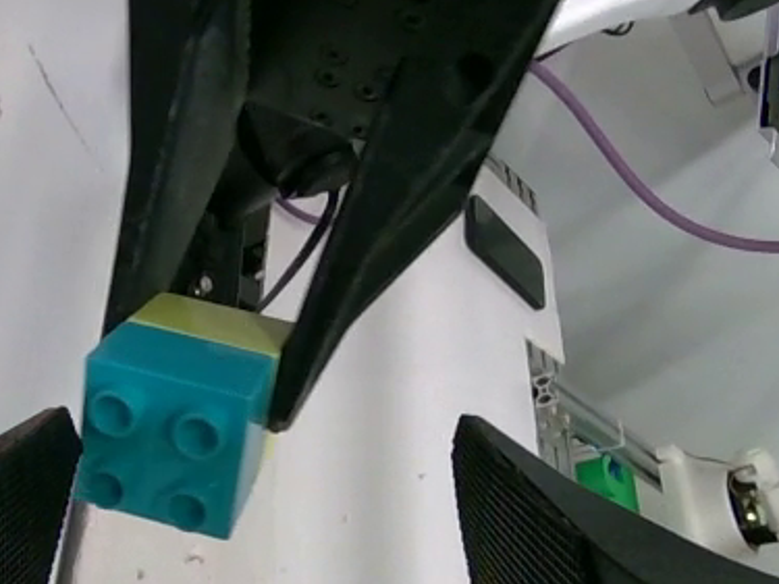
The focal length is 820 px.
which way should the gripper go, right or left, to give the small pale yellow-green brick seen at column 177, row 314 more room?
Right.

If we drive the gripper forward 1 cm, do the fingertips go past the point where they'd be even with the small pale yellow-green brick seen at column 177, row 314?
No.

So in this frame, is the gripper off to the right or the left of the square teal brick seen at column 177, row 400?
Right.

